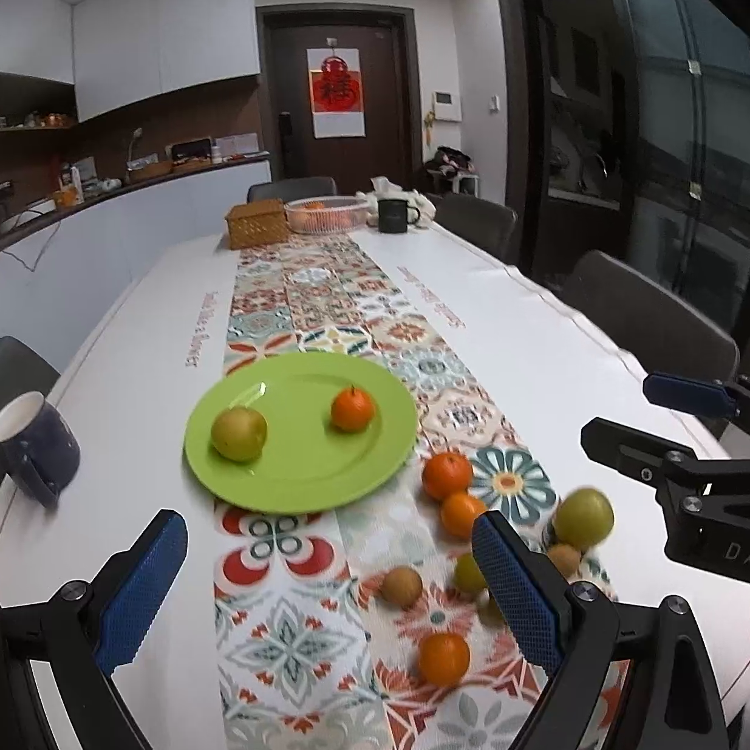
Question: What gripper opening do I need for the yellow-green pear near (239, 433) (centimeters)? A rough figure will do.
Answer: Something like 5 cm.

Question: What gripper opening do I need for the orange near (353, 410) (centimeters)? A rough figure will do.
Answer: Something like 4 cm.

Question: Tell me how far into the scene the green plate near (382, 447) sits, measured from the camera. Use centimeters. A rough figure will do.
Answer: Roughly 32 cm from the viewpoint.

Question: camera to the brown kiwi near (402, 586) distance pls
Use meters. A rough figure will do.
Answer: About 0.21 m.

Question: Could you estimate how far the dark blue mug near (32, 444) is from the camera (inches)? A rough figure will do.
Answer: 11 in, roughly.

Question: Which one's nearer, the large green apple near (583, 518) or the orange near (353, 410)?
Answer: It looks like the large green apple is nearer.

